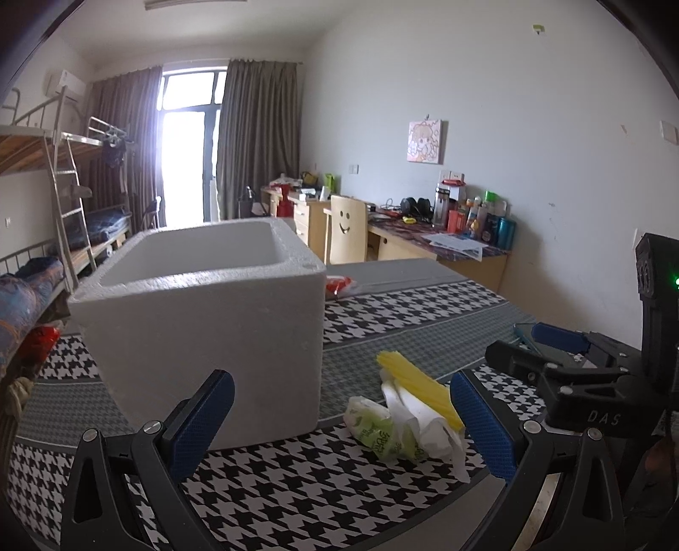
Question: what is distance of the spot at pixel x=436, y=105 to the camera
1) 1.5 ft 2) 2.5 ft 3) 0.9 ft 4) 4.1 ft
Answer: 4

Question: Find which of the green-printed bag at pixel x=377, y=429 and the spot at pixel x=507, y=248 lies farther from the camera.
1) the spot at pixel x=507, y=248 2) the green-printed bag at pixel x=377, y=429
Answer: 1

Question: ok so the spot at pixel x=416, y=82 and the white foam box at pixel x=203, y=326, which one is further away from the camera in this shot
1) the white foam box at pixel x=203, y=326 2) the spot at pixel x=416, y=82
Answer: 2

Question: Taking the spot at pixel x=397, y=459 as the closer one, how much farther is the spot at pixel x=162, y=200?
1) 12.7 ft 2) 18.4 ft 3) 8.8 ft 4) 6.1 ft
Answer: 3

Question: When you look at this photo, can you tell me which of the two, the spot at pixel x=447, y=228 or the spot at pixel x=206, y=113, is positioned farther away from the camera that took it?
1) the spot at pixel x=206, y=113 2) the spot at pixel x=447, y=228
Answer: 1

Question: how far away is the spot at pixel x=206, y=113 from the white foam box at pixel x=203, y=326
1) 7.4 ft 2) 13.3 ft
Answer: 2

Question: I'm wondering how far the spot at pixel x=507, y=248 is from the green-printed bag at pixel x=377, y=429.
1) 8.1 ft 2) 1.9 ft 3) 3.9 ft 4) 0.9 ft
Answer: 3

